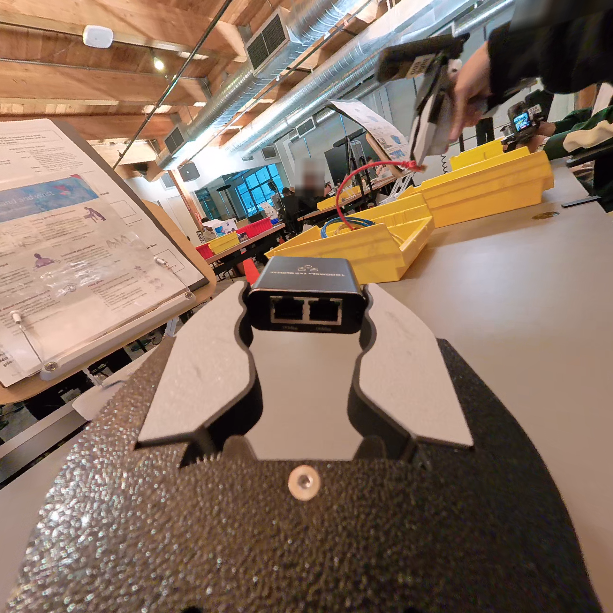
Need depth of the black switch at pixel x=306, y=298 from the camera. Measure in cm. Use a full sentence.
The image puts the black switch at pixel x=306, y=298 at a depth of 11.4cm.
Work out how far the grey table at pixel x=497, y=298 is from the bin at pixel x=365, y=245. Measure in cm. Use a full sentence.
The bin at pixel x=365, y=245 lies at a distance from the grey table at pixel x=497, y=298 of about 20.0cm.
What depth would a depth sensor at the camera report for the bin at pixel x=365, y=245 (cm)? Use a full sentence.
The bin at pixel x=365, y=245 is at a depth of 42.1cm.
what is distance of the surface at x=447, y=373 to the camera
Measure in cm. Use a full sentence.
In this image, the depth of the surface at x=447, y=373 is roughly 7.7cm.
